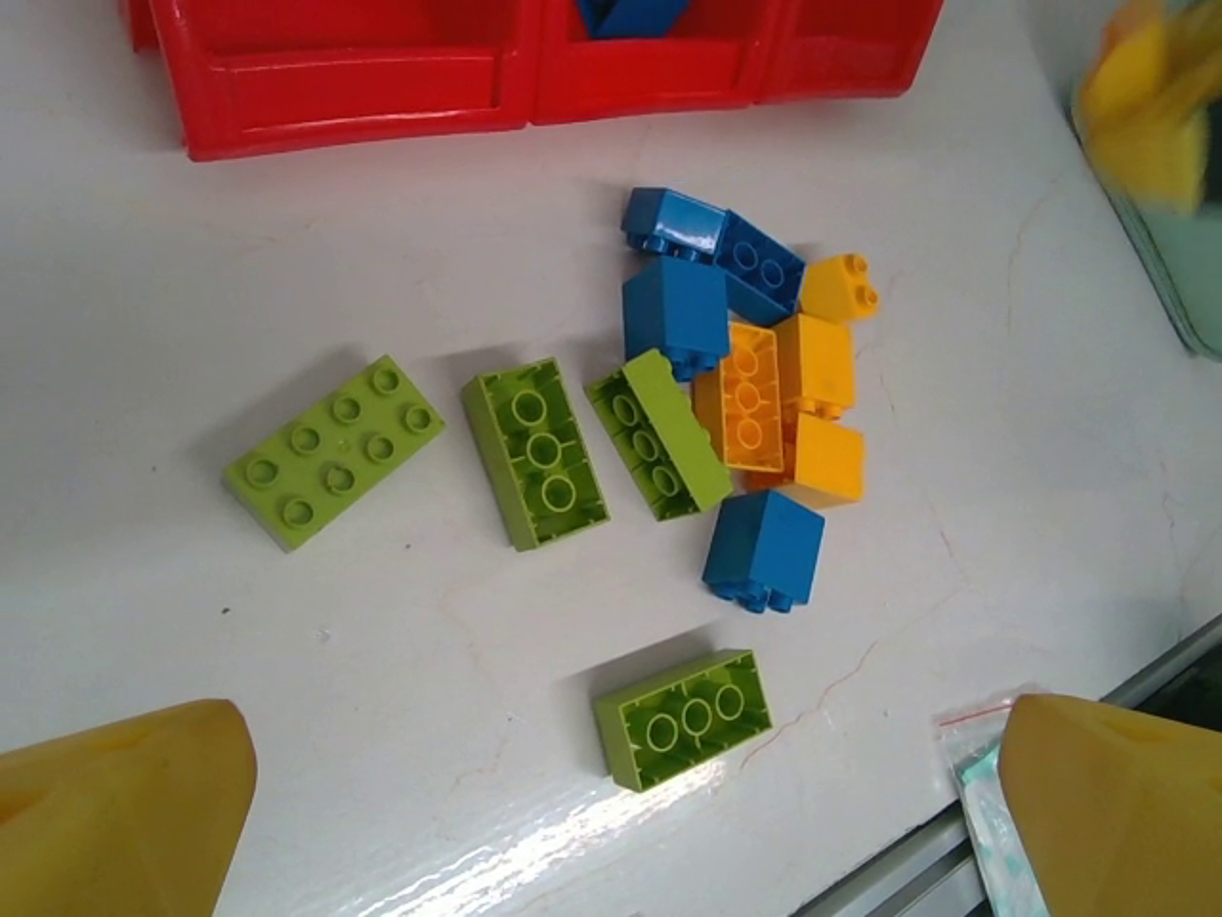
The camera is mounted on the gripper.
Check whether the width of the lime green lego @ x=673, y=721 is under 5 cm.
Yes.
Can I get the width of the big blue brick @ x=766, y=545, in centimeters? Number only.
4.3
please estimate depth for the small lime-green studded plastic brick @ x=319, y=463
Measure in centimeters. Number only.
23.0
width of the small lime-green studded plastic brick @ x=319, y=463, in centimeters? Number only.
3.0
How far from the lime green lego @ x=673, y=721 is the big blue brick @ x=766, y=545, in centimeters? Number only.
7.6
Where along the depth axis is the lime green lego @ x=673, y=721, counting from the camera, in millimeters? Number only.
270
